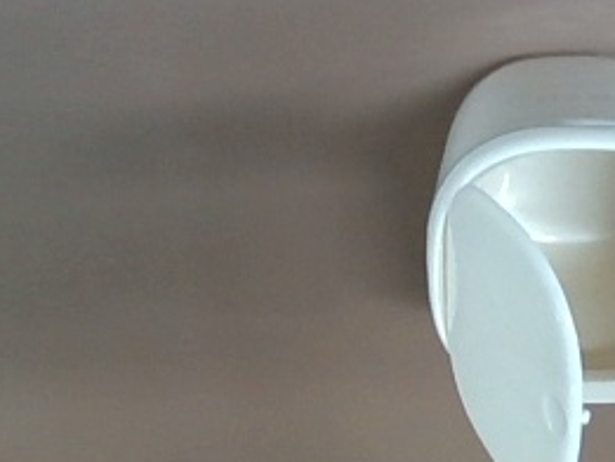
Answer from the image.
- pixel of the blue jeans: blue jeans not visible
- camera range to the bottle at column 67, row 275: not in the image
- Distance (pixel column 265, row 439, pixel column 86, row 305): 149 mm
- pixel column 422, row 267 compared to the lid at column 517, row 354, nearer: the lid at column 517, row 354
